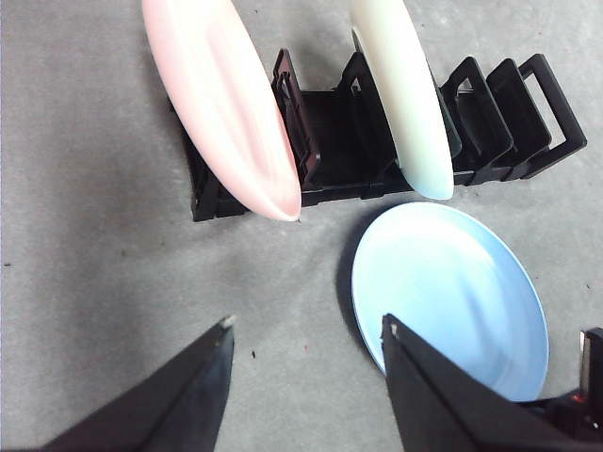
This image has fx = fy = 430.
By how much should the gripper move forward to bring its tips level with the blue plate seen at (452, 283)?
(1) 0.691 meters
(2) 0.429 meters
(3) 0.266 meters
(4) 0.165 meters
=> 3
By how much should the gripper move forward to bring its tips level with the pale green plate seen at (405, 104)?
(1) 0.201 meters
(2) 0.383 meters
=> 1
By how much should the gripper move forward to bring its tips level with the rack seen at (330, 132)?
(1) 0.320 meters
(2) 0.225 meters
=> 1
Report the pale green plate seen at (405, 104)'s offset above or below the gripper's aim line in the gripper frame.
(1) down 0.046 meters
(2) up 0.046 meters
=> 2
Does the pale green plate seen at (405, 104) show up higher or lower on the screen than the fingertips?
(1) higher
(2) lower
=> 1
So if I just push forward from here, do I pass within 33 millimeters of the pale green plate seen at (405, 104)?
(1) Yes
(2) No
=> 2
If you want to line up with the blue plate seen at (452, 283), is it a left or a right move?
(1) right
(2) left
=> 1
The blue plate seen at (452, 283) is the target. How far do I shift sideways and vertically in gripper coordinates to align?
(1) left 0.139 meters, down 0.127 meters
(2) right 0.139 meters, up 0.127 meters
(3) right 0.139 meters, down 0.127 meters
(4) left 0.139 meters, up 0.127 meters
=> 3
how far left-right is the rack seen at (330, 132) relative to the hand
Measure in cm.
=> Right 2.0 centimeters
